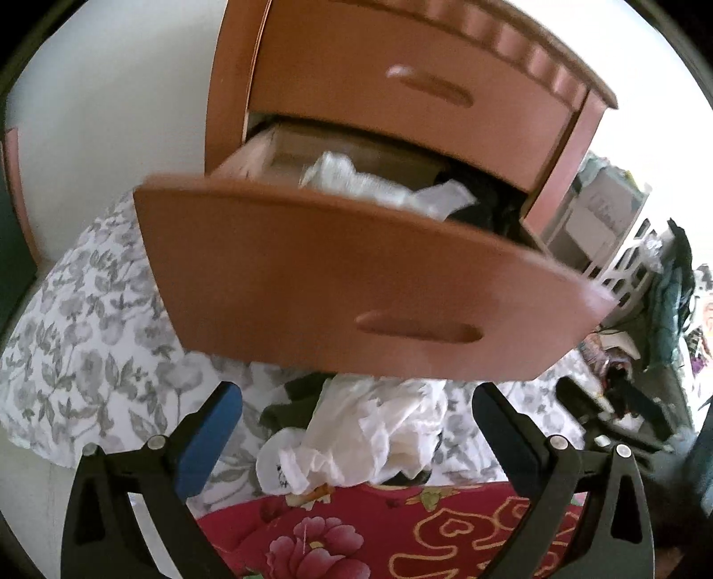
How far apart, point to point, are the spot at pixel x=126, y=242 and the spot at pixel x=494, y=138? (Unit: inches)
About 26 inches apart.

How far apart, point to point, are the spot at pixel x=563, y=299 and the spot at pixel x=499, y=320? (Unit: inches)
About 2 inches apart.

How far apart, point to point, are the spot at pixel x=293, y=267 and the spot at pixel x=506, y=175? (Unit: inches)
About 12 inches apart.

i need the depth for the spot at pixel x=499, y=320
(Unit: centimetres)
It's about 18 centimetres away.

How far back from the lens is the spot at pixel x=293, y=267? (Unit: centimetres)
14 centimetres, roughly.

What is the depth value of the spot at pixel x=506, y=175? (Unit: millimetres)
I'd say 284 millimetres.

